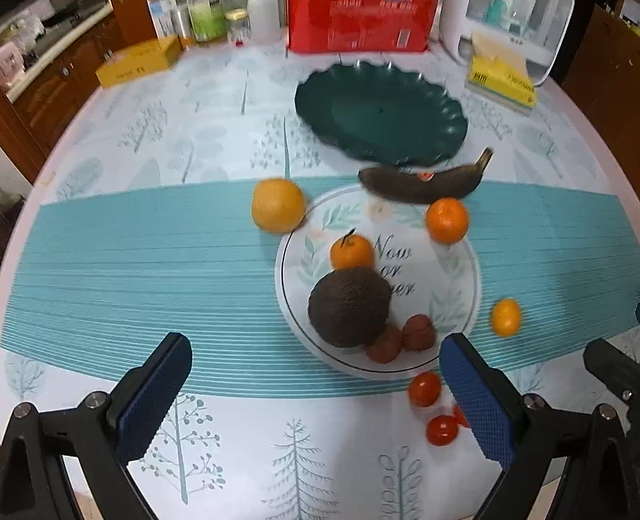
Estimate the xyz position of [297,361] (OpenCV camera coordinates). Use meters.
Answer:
(-0.018, 0.084, 0.243)

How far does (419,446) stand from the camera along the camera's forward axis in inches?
8.22

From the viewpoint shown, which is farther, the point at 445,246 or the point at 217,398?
the point at 445,246

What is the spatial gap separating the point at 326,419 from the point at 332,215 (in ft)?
0.64

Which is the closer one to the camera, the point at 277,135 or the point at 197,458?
the point at 197,458

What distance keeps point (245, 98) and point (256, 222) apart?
25.4 cm

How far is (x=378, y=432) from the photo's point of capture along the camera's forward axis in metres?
0.22

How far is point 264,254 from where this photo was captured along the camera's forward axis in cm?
28.7

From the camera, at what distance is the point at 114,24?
3.710 ft

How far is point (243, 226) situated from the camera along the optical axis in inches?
11.83

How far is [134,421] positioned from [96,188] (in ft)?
1.29

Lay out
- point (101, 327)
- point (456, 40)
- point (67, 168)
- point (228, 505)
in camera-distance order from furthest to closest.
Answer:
1. point (456, 40)
2. point (67, 168)
3. point (101, 327)
4. point (228, 505)

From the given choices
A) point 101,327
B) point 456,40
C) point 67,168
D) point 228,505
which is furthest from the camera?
point 456,40

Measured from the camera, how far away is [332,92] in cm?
39.5

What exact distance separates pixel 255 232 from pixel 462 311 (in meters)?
0.22

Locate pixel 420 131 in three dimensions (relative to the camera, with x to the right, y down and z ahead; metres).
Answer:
(0.135, -0.169, 0.362)

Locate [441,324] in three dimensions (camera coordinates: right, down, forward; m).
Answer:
(0.110, 0.059, 0.257)

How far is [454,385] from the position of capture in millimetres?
96

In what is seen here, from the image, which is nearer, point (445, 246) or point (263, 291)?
point (263, 291)

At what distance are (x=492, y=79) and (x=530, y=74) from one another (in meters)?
0.21

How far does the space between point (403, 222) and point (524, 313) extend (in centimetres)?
16.4

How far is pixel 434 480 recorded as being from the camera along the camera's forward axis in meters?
0.19

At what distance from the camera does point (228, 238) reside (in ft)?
0.96
